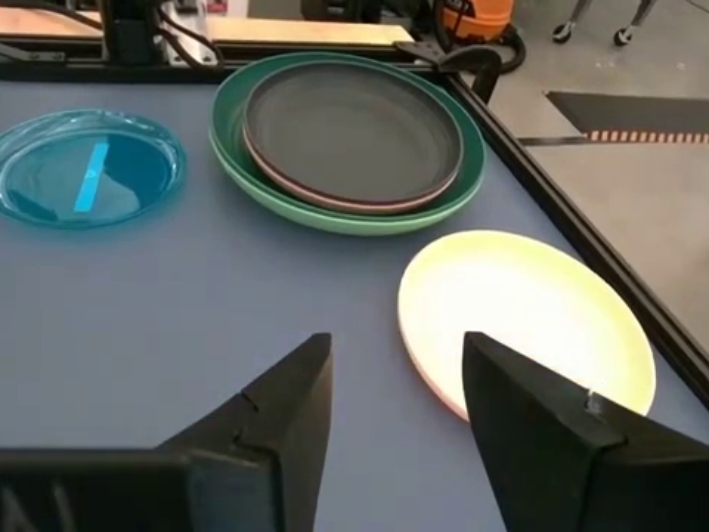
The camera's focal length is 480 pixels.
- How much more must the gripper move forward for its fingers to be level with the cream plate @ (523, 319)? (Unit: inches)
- 9.1 in
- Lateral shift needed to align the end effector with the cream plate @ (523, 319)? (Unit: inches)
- right: 4.8 in
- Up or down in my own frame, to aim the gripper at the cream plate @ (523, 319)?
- down
